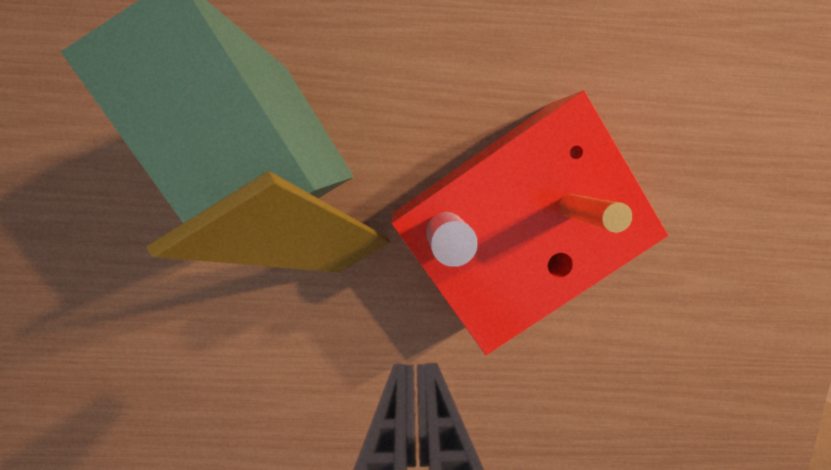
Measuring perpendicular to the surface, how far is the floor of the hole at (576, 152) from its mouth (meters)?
0.008

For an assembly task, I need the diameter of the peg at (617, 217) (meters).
0.016

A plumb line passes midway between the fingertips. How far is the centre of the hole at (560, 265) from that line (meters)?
0.107

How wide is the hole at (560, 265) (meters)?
0.018

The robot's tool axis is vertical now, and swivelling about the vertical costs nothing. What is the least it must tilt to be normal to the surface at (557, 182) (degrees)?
0

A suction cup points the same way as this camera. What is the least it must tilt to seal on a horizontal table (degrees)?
10

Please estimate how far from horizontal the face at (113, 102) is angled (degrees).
0

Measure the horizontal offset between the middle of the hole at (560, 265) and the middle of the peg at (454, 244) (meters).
0.083

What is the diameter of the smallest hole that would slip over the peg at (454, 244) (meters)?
0.026

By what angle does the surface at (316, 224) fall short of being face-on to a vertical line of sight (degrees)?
71

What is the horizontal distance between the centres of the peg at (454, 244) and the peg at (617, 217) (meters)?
0.086

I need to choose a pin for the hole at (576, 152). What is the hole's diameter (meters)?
0.009

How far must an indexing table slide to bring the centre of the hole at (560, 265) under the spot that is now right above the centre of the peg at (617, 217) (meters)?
0.041

